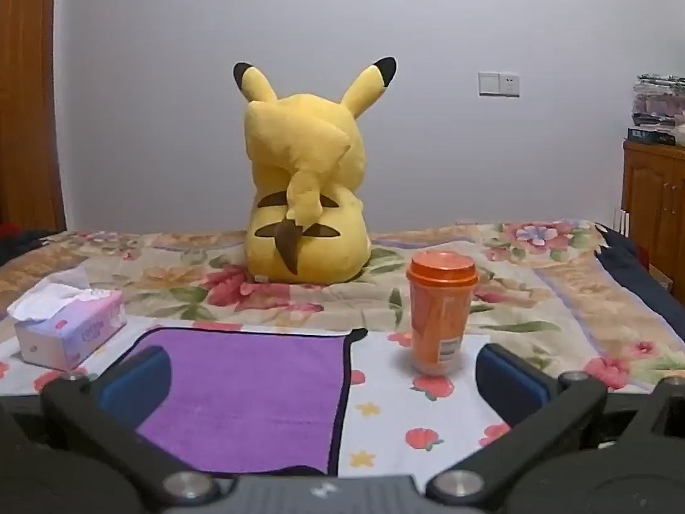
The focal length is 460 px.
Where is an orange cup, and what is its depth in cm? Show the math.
Position in the image: (439, 312)
Opposite edges: (410, 314), (470, 311)
Apparent size = √((470 - 410)² + (314 - 311)²) = 60 px
Real size ≈ 6.8 cm
Depth = focal length · real size / apparent size = 460 · 6.8 / 60 = 52.1 cm
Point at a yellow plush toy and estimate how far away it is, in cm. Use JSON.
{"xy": [308, 199], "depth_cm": 80.4}
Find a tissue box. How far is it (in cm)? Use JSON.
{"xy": [71, 327], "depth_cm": 51.4}
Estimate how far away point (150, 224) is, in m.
1.978
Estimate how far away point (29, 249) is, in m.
0.951
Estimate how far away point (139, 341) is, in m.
0.598
